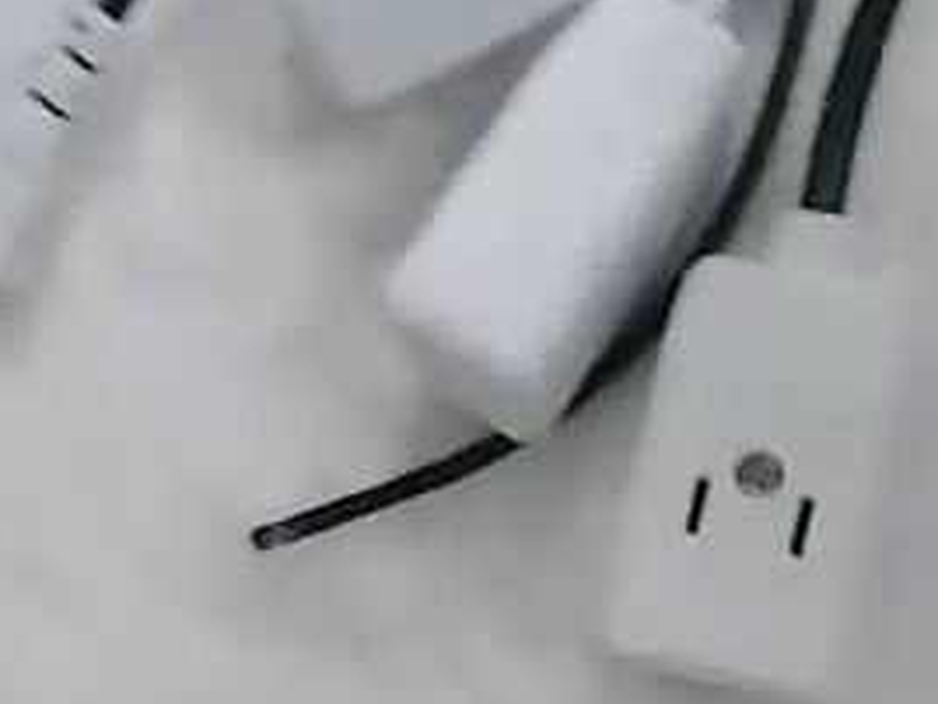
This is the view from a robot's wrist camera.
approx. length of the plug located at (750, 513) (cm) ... 5.6
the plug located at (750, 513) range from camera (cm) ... 17.9
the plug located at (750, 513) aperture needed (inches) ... 1.0
